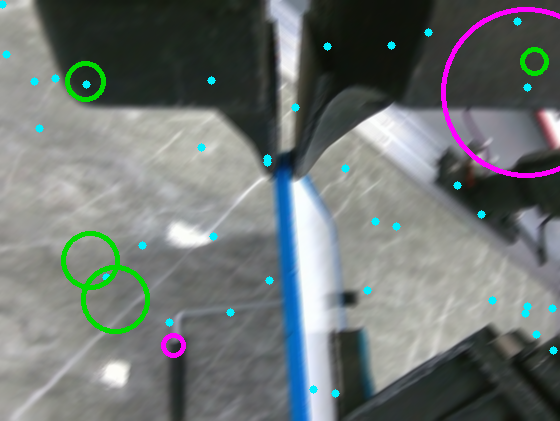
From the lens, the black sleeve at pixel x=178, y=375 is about 24.6 cm away.
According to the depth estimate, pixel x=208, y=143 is 30.6 cm from the camera.
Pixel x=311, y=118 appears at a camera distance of 8.4 cm.
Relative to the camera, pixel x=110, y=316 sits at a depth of 23.4 cm.
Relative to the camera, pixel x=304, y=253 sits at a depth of 14.8 cm.
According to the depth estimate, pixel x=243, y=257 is 29.7 cm from the camera.
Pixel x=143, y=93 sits 3.2 cm from the camera.
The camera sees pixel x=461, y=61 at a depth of 3.0 cm.
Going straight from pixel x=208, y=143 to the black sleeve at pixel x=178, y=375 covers 18.9 cm.
